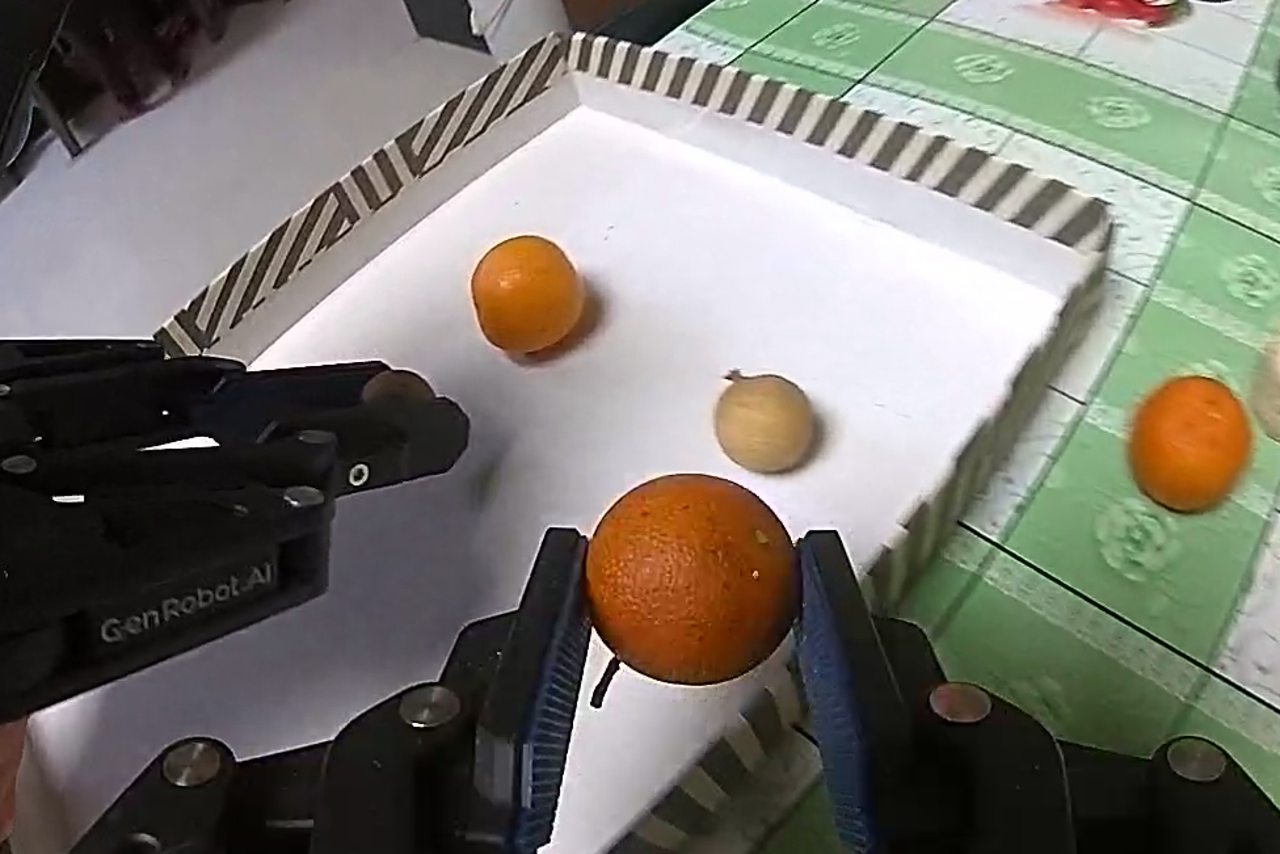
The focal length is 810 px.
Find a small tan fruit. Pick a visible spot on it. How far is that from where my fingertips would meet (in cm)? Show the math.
Where the fingertips would meet: at (693, 568), depth: about 12.9 cm
Small tan fruit: at (763, 416), depth: about 18.1 cm
Ahead = object depth - fingertip depth = 18.1 - 12.9 = 5.2 cm
Right of the fingertips: about 1.6 cm
Down from the fingertips: about -2.1 cm
Distance = sqrt(ahead^2 + right^2 + down^2) = sqrt(5.2^2 + 1.6^2 + (-2.1)^2) = 5.8 cm
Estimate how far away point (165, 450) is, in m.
0.121
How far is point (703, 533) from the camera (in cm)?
10.6
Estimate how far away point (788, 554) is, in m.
0.109
